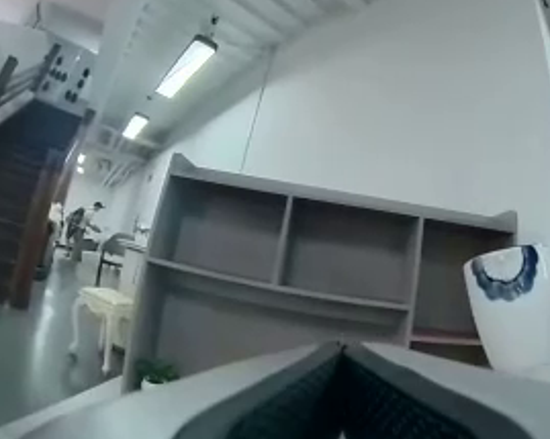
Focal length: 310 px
<question>What's the distance to the surface at [217, 168] from the camera position? (Unit: mm) Leave out the unit.</question>
<answer>2752</answer>
<question>Point to the cup, then give the depth in mm.</question>
<answer>[516, 309], 190 millimeters</answer>
